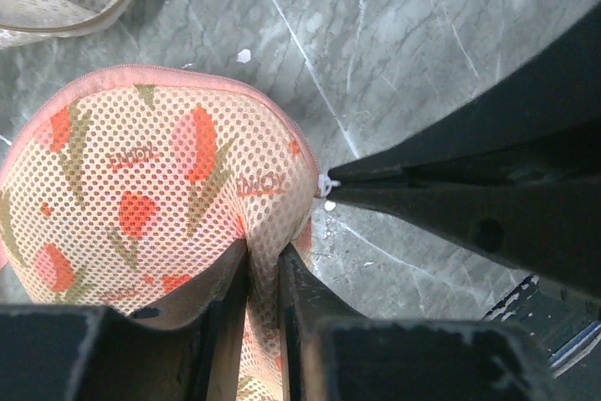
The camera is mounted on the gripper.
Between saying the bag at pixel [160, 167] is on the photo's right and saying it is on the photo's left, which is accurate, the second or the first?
the second
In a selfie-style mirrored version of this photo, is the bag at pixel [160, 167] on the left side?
no
